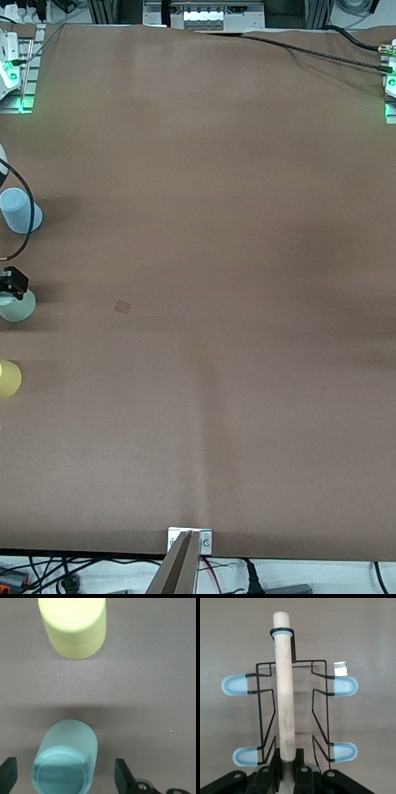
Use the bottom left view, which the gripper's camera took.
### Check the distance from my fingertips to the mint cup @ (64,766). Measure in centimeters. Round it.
Estimated at 2 centimeters.

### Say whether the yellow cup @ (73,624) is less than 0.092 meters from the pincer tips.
No

